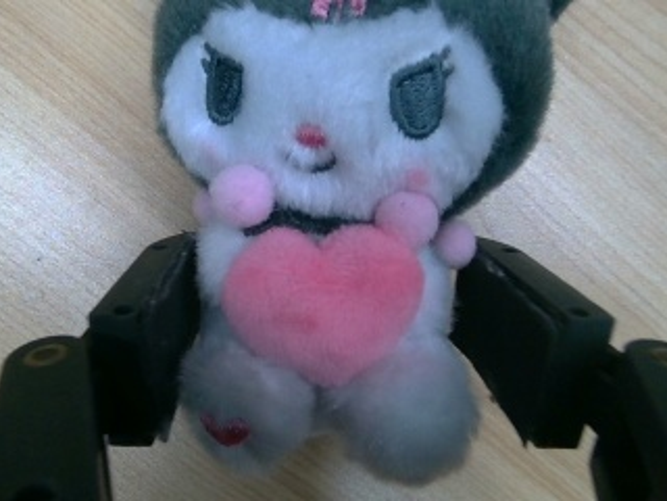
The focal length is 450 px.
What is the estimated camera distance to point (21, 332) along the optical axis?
4.16 inches

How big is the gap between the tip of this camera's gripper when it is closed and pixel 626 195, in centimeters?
8.6

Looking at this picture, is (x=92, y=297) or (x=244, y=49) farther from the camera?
(x=92, y=297)

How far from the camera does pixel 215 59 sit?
7.1 cm

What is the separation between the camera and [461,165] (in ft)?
0.24

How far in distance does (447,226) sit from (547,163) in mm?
67

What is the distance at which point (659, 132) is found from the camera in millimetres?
131

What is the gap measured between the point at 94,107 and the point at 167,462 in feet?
0.30

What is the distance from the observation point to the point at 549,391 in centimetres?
7.2

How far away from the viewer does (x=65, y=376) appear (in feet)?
0.19

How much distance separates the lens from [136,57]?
0.11 metres

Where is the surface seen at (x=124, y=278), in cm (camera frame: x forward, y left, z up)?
(7.4, 3.6, -0.5)

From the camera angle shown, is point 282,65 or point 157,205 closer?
point 282,65

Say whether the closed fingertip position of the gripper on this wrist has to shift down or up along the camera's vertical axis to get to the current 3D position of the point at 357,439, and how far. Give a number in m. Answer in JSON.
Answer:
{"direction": "down", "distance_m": 0.020}

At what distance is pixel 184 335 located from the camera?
0.08 metres

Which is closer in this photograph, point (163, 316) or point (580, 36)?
point (163, 316)

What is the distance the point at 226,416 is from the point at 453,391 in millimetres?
35

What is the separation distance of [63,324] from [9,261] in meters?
0.02

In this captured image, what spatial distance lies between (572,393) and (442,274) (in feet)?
0.09

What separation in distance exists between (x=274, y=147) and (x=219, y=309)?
2.7 centimetres

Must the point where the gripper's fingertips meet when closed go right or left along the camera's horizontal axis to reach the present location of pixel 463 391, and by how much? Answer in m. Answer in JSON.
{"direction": "right", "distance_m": 0.022}

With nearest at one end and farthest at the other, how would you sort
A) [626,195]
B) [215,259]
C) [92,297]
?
1. [215,259]
2. [92,297]
3. [626,195]

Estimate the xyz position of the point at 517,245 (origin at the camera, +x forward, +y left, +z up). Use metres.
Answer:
(0.126, -0.049, 0.001)

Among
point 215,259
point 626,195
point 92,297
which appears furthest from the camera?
point 626,195

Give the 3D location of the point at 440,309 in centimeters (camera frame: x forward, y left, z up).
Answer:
(7.2, -1.6, -0.9)

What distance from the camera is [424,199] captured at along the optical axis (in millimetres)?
74

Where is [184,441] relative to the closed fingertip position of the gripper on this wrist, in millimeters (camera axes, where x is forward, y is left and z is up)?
(2, 37, -41)
